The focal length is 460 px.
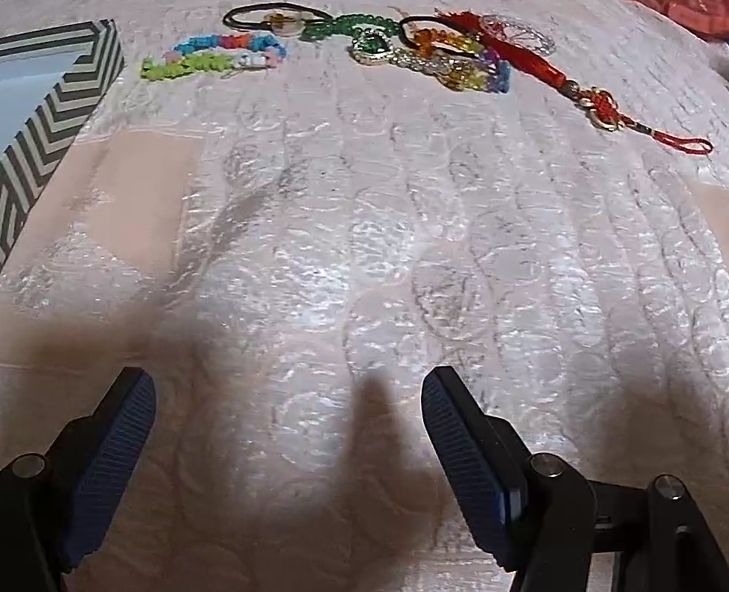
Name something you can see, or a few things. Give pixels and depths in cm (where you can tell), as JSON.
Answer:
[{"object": "black hair tie", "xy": [275, 17]}, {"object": "green bead bracelet", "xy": [350, 30]}, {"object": "gold knot", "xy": [589, 96], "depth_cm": 27.1}]

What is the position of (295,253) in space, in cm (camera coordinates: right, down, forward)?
(-2.7, -1.7, 17.6)

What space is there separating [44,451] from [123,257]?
8.4cm

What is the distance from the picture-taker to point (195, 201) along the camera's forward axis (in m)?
0.187

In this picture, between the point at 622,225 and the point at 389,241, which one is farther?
the point at 622,225

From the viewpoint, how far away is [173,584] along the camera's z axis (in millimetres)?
107

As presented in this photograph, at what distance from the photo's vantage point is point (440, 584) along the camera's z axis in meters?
0.118

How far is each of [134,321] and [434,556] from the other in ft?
0.424

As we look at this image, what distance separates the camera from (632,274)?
191 mm

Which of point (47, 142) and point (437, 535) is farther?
point (47, 142)

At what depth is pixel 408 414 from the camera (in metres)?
0.147

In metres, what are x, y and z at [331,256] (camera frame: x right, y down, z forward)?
(-0.013, -0.015, 0.177)

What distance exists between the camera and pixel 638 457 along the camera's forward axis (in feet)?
0.471

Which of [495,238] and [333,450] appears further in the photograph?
[495,238]

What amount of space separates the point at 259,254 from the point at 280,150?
2.53 inches

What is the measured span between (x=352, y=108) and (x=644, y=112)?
22.5cm

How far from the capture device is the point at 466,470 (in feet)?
0.297

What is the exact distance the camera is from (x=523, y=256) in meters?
0.188
